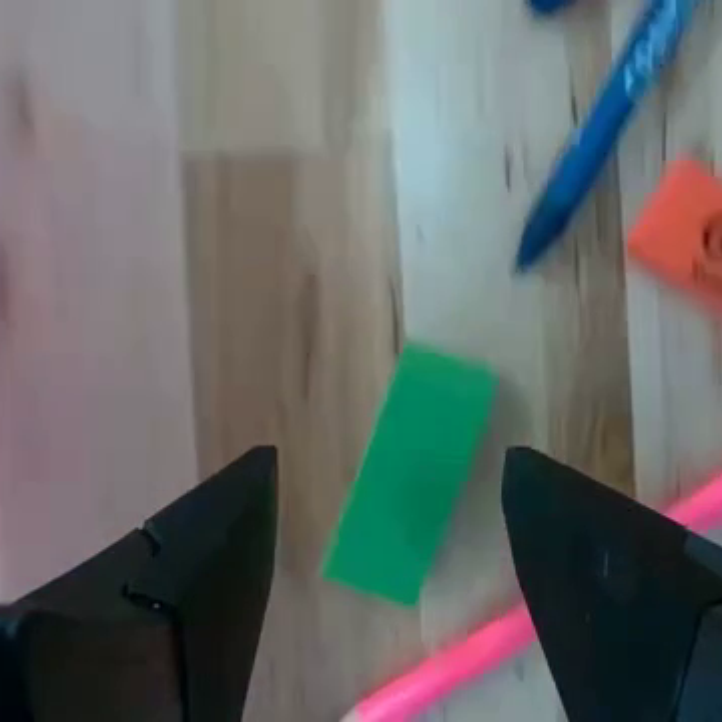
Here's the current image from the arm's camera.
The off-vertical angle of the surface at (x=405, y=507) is 84 degrees.
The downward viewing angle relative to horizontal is 87 degrees.
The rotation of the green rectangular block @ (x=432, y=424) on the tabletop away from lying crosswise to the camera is 70 degrees.
